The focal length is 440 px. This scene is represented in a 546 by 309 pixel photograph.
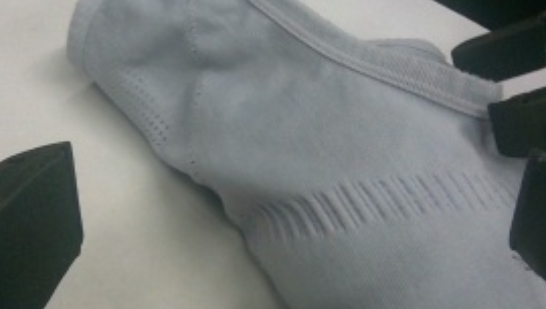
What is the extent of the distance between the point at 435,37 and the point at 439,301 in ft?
0.886

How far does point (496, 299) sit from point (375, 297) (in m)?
0.042

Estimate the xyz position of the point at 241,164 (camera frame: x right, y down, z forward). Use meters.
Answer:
(-0.013, 0.004, 0.175)

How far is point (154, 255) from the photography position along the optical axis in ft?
0.614

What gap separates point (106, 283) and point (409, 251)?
0.384 feet

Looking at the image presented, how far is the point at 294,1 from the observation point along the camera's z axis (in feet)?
0.619

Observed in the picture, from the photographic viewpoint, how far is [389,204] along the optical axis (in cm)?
15.5

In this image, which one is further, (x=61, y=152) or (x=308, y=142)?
(x=308, y=142)

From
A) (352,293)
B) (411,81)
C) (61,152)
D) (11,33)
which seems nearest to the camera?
(61,152)

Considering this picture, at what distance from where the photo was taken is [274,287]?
7.56 inches

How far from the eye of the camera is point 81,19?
21.4 centimetres

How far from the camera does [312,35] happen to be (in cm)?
18.3

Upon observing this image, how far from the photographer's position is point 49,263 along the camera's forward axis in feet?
0.245

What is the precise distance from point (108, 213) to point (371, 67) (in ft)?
0.424

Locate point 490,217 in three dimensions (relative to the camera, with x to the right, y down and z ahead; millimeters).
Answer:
(77, 22, 160)

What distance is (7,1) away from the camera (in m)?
0.271

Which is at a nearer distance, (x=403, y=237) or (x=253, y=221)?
(x=403, y=237)
